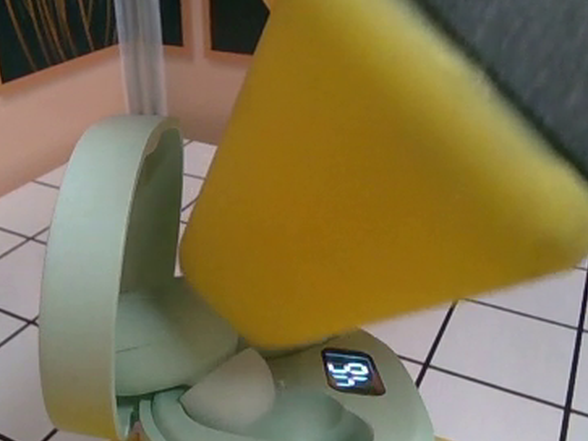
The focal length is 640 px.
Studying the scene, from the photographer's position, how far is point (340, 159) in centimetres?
5.3

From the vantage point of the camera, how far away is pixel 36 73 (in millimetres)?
741

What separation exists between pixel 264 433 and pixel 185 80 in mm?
857

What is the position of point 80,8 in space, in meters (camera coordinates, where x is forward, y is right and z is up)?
(0.786, -0.263, 0.259)

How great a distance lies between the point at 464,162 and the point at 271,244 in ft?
0.065

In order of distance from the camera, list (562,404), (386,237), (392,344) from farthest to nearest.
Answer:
1. (392,344)
2. (562,404)
3. (386,237)

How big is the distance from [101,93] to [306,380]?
828 mm

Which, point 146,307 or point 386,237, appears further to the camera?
point 146,307

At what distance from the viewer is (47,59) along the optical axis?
2.471ft

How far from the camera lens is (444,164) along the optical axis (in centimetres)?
4.9

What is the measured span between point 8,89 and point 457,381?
1.854 ft

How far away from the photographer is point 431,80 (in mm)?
48

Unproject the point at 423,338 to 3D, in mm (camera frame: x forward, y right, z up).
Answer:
(509, 102, -93)

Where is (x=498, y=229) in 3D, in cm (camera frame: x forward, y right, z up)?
(5.0, 1.6, -0.1)

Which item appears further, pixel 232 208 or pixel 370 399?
pixel 370 399

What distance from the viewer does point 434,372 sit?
1.556 feet

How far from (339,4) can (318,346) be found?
64mm

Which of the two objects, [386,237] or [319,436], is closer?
[386,237]

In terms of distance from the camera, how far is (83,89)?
818 millimetres

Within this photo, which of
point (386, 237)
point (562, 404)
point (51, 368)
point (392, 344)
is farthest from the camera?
point (392, 344)

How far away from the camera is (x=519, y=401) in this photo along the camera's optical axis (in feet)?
1.475

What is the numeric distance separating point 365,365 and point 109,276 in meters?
0.042

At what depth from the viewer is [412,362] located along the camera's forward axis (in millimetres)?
482
